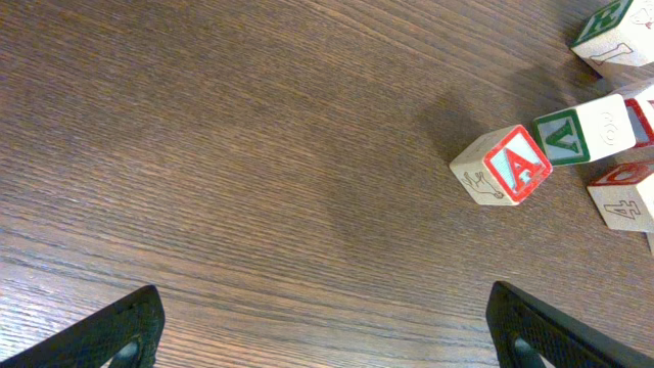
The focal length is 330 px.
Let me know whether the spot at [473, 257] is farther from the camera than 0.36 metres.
No

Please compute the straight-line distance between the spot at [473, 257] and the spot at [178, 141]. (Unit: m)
0.171 metres

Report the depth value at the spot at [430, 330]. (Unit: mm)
182 millimetres

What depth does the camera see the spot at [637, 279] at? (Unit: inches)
8.2 inches

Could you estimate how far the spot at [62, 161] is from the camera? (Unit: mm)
155 millimetres

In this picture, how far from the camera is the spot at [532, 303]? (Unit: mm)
80 millimetres

